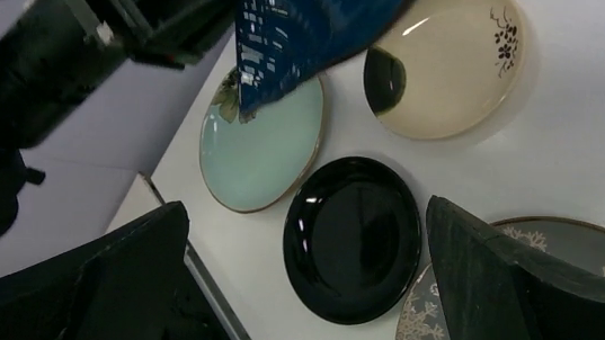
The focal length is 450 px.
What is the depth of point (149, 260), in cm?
11.6
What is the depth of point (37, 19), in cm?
24.4
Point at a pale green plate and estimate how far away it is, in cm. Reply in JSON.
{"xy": [260, 143], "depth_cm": 52.3}
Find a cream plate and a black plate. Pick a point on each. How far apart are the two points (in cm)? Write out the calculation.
Cream plate: pixel (445, 60), depth ≈ 40.0 cm
Black plate: pixel (354, 239), depth ≈ 40.8 cm
Offset across the image ≈ 18.2 cm
Depth offset = 40.8 - 40.0 = 0.8 cm
Distance = √(offset across the image² + depth offset²) = √(18.2² + 0.8²) = 18.2 cm
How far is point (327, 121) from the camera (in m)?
0.472
